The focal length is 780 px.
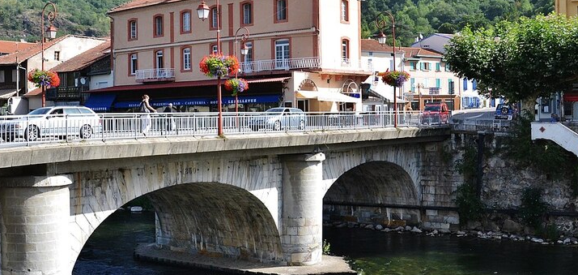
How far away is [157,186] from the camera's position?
2325 cm

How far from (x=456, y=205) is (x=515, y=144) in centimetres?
401

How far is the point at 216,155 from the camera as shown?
2534cm

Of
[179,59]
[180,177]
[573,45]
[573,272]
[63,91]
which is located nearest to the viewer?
[180,177]

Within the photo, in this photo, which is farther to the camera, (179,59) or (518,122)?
(179,59)

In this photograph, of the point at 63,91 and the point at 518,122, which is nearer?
the point at 518,122

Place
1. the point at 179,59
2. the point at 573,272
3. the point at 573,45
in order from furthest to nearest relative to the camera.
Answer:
the point at 179,59 → the point at 573,45 → the point at 573,272

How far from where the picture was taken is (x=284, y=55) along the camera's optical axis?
4605 centimetres

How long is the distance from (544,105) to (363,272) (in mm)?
21796

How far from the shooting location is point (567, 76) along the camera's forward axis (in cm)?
3820

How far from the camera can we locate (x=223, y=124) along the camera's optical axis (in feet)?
83.8

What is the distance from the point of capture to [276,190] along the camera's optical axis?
95.0 feet

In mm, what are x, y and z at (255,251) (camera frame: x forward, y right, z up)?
(30182, -1299, -4377)

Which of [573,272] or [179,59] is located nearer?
[573,272]

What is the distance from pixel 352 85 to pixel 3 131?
31168mm

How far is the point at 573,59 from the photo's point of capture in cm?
3724

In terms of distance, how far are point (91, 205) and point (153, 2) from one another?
107ft

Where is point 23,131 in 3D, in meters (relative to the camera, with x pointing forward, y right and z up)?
(18.47, -6.36, 0.15)

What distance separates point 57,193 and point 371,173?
22902mm

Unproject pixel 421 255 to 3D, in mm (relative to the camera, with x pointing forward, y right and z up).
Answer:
(32914, 5456, -4884)

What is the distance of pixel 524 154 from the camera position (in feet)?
122

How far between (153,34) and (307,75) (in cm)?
1298

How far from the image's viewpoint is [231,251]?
101ft
